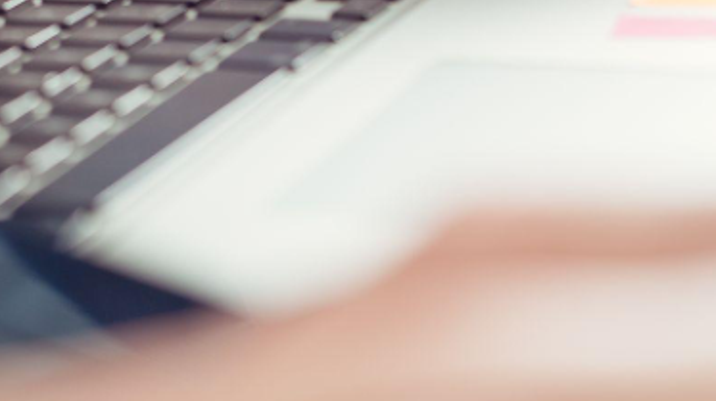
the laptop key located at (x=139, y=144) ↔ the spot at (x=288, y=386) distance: 12 cm
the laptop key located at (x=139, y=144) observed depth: 45 cm
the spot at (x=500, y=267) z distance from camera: 35 cm
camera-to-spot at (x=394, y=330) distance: 34 cm
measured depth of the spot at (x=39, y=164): 44 cm
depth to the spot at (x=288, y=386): 34 cm
